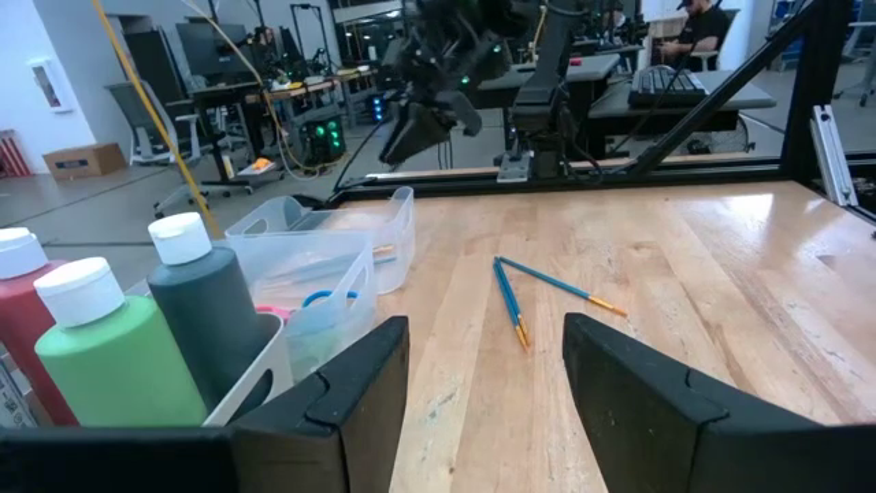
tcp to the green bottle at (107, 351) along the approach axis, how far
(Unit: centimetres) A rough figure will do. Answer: 7cm
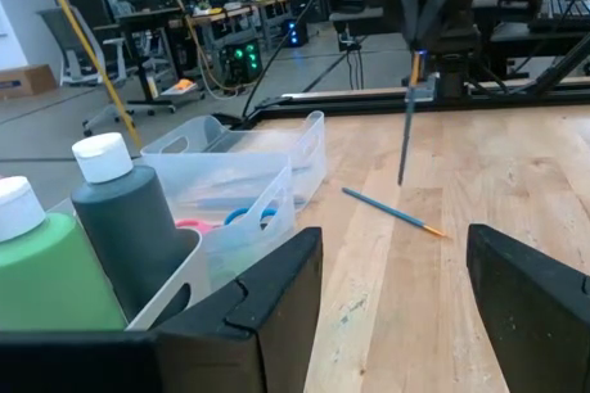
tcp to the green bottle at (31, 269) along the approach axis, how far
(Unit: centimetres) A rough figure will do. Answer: 7cm
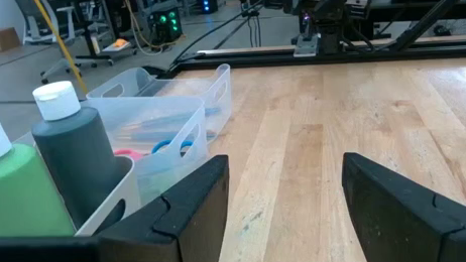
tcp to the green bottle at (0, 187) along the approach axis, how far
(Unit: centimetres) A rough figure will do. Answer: 7cm
